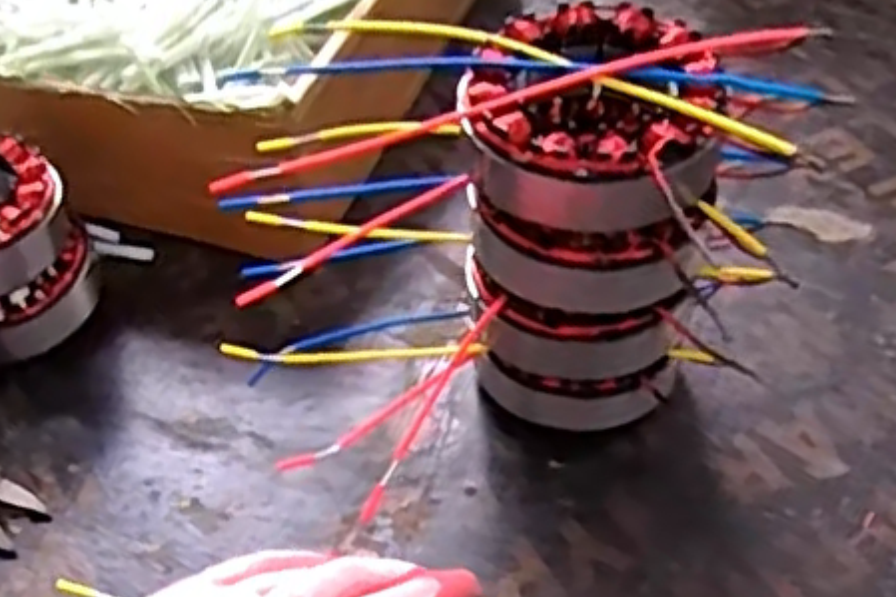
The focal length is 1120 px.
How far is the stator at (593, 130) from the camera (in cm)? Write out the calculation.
Edge pixels: (469, 138), (718, 138)
Actual size ≈ 8.4 cm
Size in the image = 718 − 469 = 249 px
Distance = focal length × actual size / size in the image = 1120 × 8.4 / 249 = 37.8 cm
